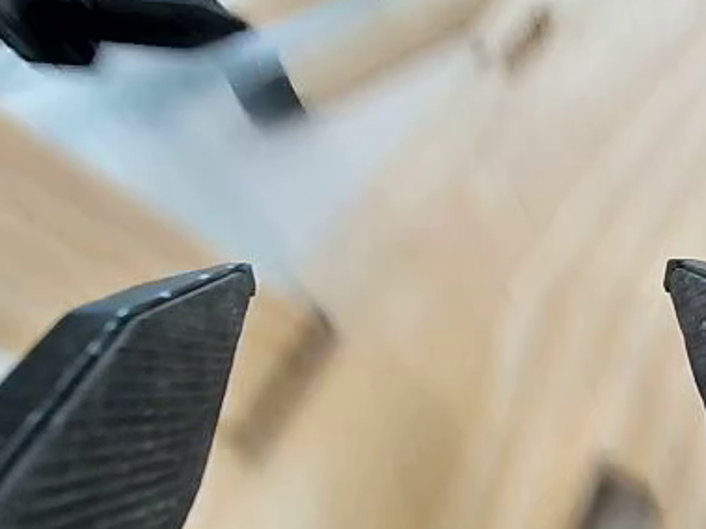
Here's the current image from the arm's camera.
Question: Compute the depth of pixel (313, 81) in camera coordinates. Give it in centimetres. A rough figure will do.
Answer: 27 cm

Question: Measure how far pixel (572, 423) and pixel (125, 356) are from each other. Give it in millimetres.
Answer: 90 mm

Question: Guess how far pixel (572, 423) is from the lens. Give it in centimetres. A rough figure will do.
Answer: 12 cm

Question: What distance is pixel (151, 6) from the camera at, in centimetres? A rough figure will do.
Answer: 30 cm

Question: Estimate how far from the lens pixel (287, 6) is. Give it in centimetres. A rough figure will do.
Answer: 34 cm

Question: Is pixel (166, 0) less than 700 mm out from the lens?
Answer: yep

